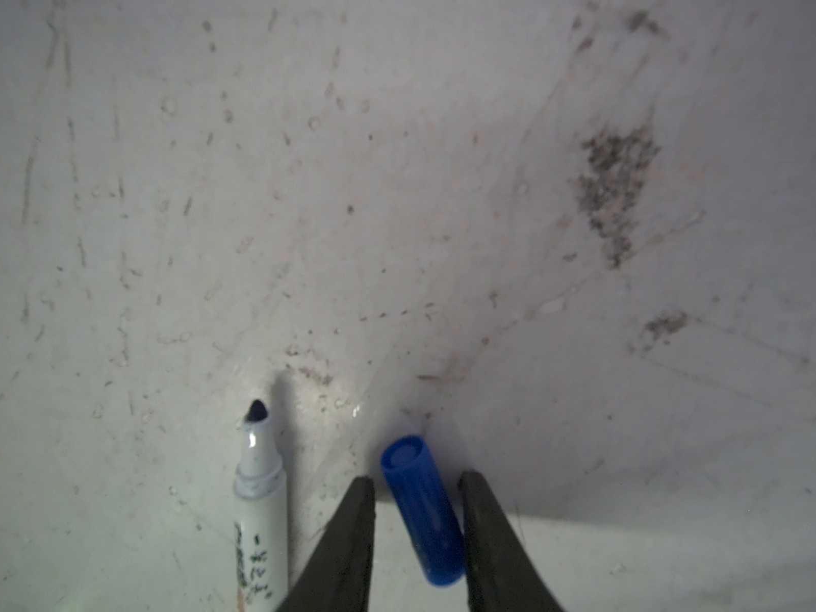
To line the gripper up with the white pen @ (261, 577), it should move four centimetres left and two centimetres down.
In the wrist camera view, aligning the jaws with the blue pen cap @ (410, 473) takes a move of zero centimetres right and one centimetre up.
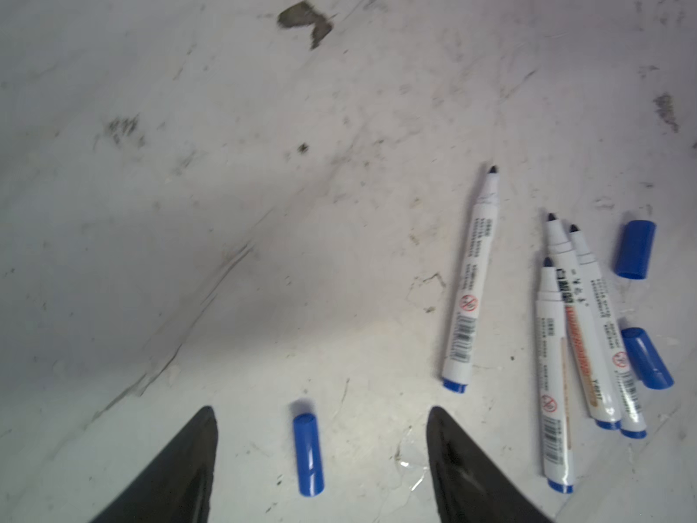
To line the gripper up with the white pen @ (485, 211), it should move ten centimetres right and three centimetres up.
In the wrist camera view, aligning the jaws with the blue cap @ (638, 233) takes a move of twenty centimetres right and two centimetres up.
